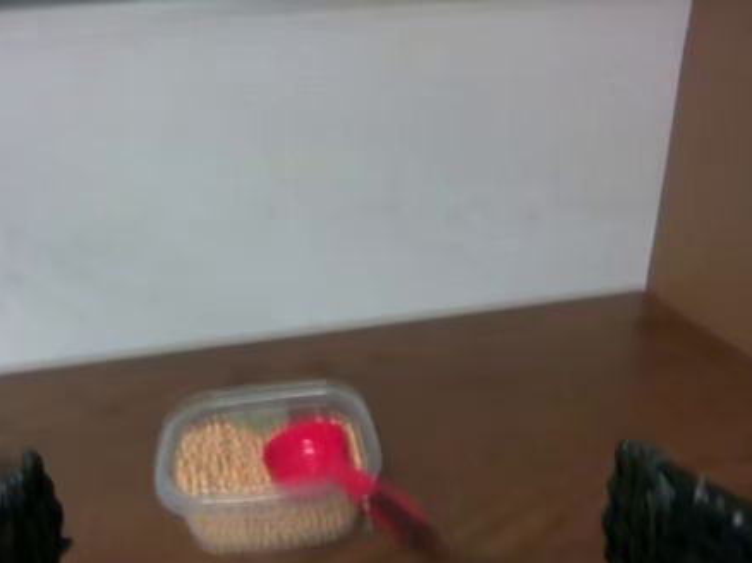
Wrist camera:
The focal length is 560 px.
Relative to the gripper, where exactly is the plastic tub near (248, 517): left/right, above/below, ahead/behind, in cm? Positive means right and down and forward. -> -5.0, +21.2, +20.7
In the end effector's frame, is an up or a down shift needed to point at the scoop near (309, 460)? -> down
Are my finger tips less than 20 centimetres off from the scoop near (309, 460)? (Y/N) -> N
